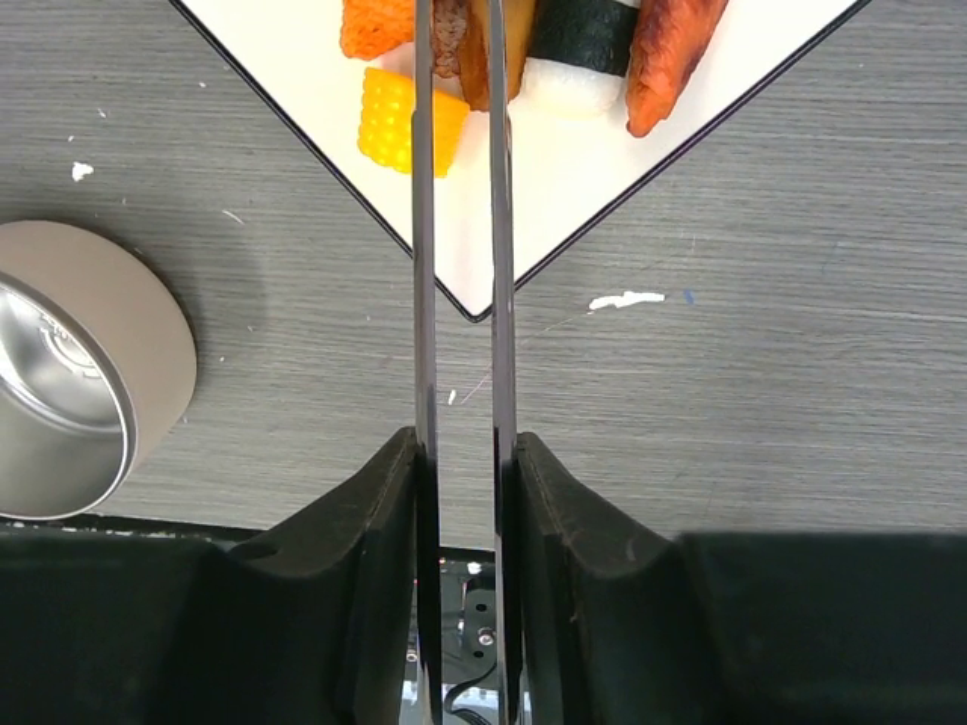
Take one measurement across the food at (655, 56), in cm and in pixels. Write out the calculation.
Real size: about 2.0 cm
Edges: (632, 45), (691, 73)
Size in the image = sqrt((691 - 632)^2 + (73 - 45)^2) = 65 px
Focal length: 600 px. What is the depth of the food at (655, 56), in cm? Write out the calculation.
Distance from the camera = focal length * real size / size in the image = 600 * 2.0 / 65 = 18.5 cm
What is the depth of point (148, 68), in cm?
22.4
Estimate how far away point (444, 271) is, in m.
0.228
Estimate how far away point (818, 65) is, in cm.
20.9
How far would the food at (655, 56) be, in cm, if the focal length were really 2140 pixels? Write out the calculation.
Distance from the camera = focal length * real size / size in the image = 2140 * 2.0 / 65 = 65.8 cm
